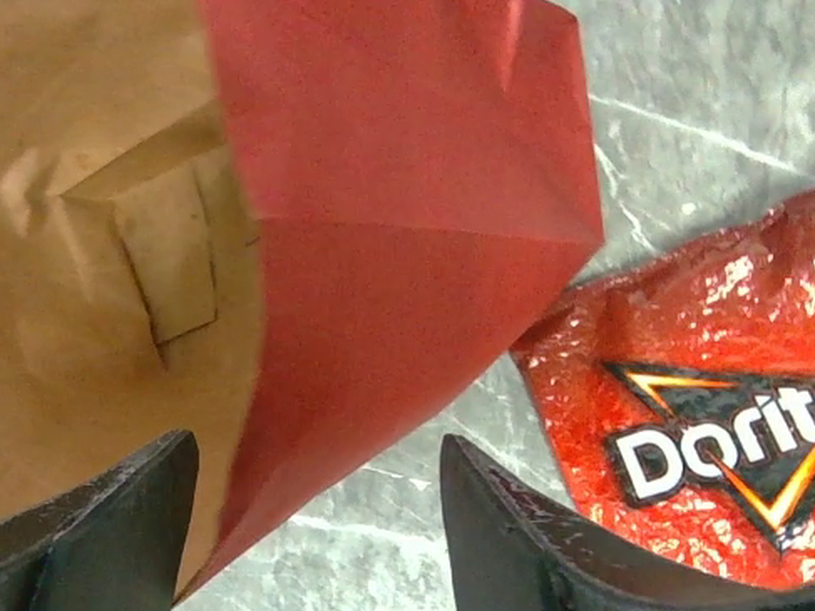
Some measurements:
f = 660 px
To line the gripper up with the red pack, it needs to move 162 mm right.
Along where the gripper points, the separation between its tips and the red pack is 109 mm.
